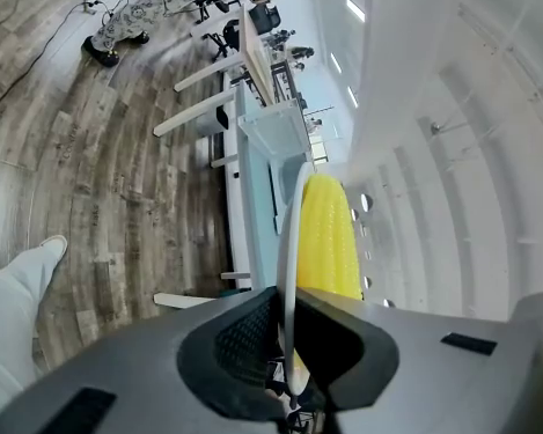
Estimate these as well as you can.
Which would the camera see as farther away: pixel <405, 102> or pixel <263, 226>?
The farther one is pixel <405, 102>.
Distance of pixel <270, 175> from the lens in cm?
It's about 95 centimeters away.
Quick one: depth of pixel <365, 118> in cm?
Roughly 320 centimeters from the viewpoint.
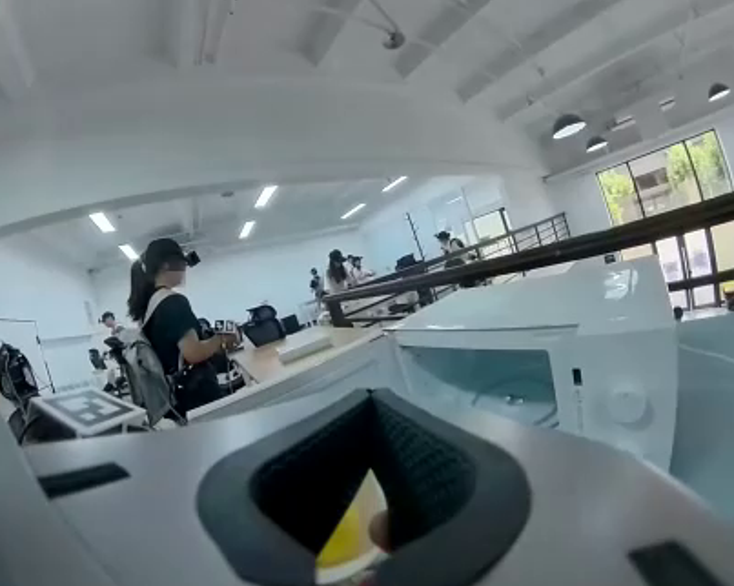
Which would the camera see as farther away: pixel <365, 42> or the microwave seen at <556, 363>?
The farther one is pixel <365, 42>.
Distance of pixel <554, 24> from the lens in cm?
It's about 232 centimeters away.
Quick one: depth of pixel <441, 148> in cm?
Roughly 366 centimeters from the viewpoint.
